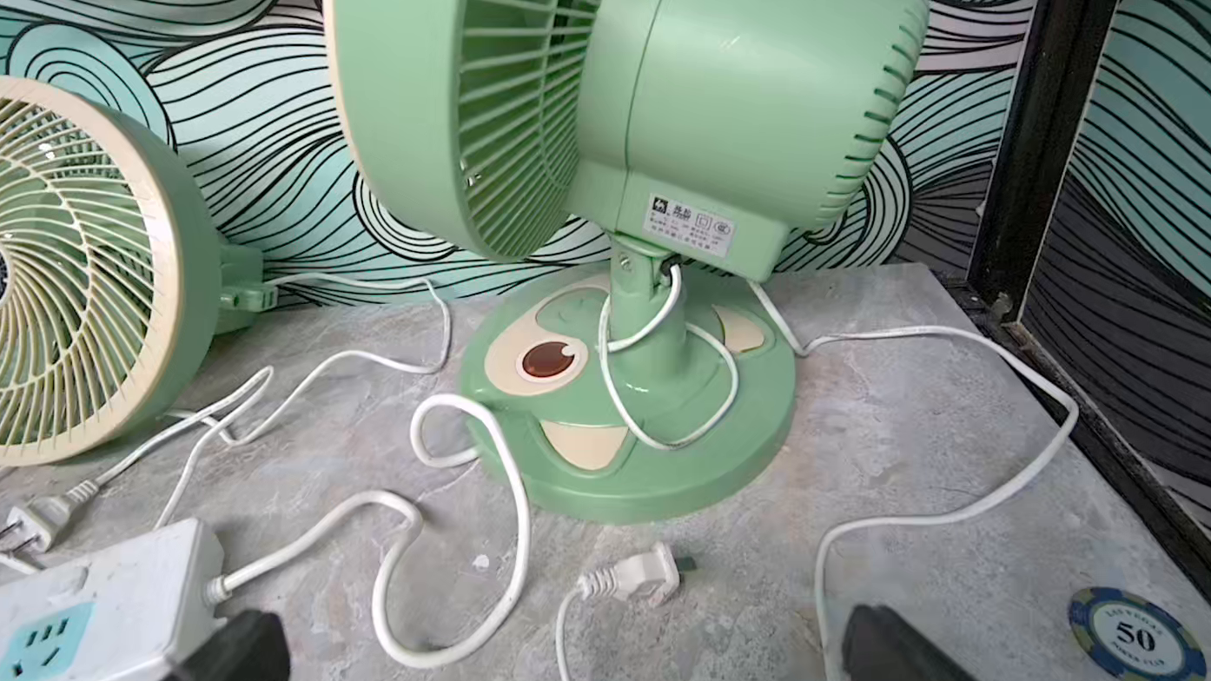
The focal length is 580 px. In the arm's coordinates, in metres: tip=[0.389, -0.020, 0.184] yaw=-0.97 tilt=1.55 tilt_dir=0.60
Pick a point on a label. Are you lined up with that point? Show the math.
Label: at (691, 212)
Where the gripper would land if it went straight down: below the image
Error right in the image ≈ 0.061 m
Error up in the image ≈ 0.198 m
Image right, in the arm's axes = (cos(yaw), sin(yaw)) = (cos(-0.97), sin(-0.97)) = (0.565, -0.825)
Image up, in the arm's axes = (-sin(yaw), cos(yaw)) = (0.825, 0.565)
Move = error right * image right + error up * image up = 0.061 * (0.565, -0.825) + 0.198 * (0.825, 0.565) = (0.198, 0.062) m
Goal = tip + move = (0.389, -0.020) + (0.198, 0.062) = (0.587, 0.042) m
Length of the move = sqrt(0.198^2 + 0.062^2) = 0.207 m
Lined up (within 0.02 m)? 0.207 >= 0.02, so no
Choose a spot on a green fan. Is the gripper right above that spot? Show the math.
Green fan: at (697, 60)
Where the gripper would land if it went straight down: below the image
Error right in the image ≈ 0.059 m
Error up in the image ≈ 0.172 m
Image right, in the arm's axes = (cos(yaw), sin(yaw)) = (cos(-0.97), sin(-0.97)) = (0.565, -0.825)
Image up, in the arm's axes = (-sin(yaw), cos(yaw)) = (0.825, 0.565)
Move = error right * image right + error up * image up = 0.059 * (0.565, -0.825) + 0.172 * (0.825, 0.565) = (0.175, 0.049) m
Goal = tip + move = (0.389, -0.020) + (0.175, 0.049) = (0.564, 0.029) m
Length of the move = sqrt(0.175^2 + 0.049^2) = 0.182 m
Lined up (within 0.02 m)? 0.182 >= 0.02, so no
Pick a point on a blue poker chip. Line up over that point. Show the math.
Blue poker chip: at (1135, 639)
Where the gripper would land if it went straight down: below the image
Error right in the image ≈ 0.220 m
Error up in the image ≈ 0.095 m
Image right, in the arm's axes = (cos(yaw), sin(yaw)) = (cos(-0.97), sin(-0.97)) = (0.565, -0.825)
Image up, in the arm's axes = (-sin(yaw), cos(yaw)) = (0.825, 0.565)
Move = error right * image right + error up * image up = 0.220 * (0.565, -0.825) + 0.095 * (0.825, 0.565) = (0.203, -0.128) m
Goal = tip + move = (0.389, -0.020) + (0.203, -0.128) = (0.592, -0.148) m
Length of the move = sqrt(0.203^2 + (-0.128)^2) = 0.240 m
Lined up to begin with (within 0.02 m)? 0.240 >= 0.02, so no
